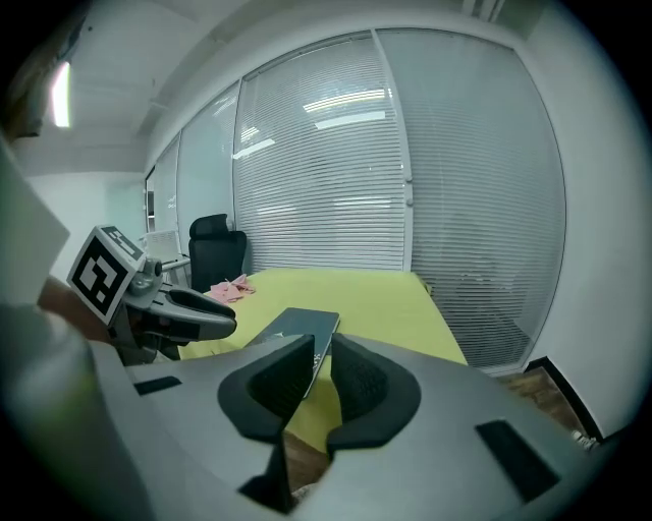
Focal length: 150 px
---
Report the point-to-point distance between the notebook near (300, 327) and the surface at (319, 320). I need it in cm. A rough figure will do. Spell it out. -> Four centimetres
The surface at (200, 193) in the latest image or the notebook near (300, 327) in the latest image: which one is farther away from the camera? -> The surface at (200, 193) in the latest image
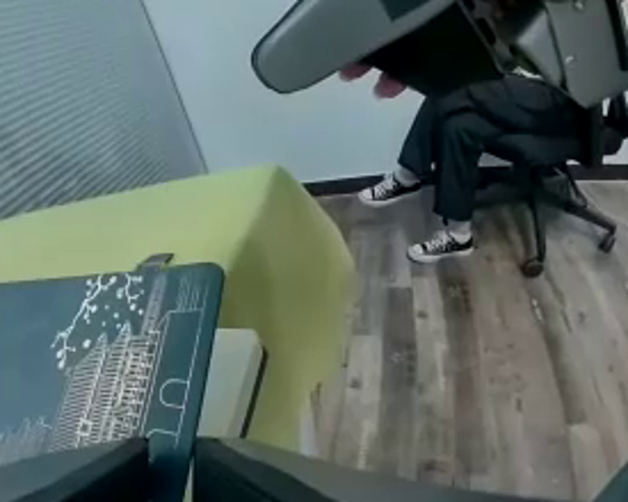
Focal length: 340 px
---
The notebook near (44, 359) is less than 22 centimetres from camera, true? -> Yep
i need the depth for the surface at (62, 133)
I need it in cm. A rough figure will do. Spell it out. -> Seventy centimetres
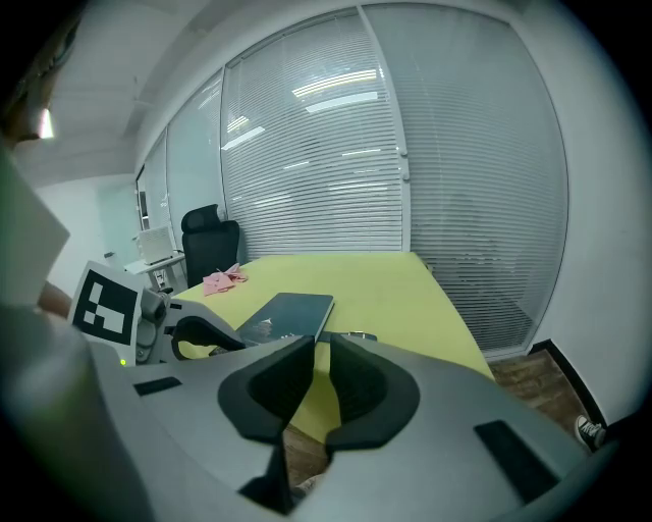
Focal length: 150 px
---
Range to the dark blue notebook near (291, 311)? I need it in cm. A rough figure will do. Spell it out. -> Twenty-eight centimetres
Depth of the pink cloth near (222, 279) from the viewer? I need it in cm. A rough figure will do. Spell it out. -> Forty-seven centimetres
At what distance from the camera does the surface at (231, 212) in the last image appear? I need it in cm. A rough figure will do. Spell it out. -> Ninety centimetres
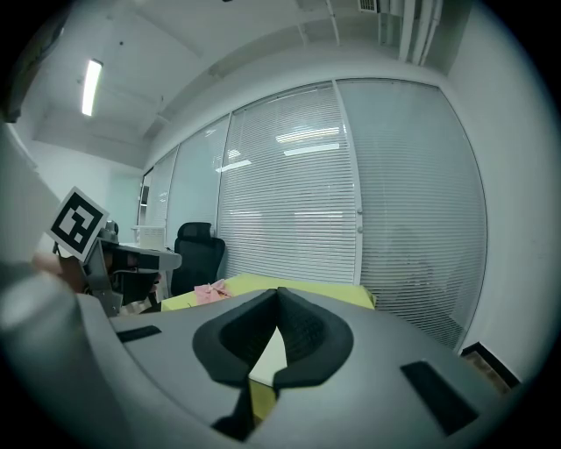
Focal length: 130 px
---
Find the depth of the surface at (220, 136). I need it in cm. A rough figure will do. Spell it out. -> One hundred nineteen centimetres
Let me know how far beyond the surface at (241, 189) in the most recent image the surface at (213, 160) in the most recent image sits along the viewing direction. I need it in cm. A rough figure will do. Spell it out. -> Seventeen centimetres
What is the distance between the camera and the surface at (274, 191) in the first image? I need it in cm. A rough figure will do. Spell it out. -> Eighty-two centimetres
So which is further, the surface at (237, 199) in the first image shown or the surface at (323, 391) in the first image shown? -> The surface at (237, 199) in the first image shown
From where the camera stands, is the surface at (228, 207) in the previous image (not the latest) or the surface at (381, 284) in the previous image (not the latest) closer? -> The surface at (381, 284) in the previous image (not the latest)
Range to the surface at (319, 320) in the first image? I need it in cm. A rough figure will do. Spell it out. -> Thirty-three centimetres
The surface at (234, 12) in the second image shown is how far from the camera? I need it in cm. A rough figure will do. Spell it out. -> One hundred seventeen centimetres
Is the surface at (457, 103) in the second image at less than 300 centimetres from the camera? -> Yep
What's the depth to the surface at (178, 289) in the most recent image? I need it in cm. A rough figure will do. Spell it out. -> Eighty-five centimetres
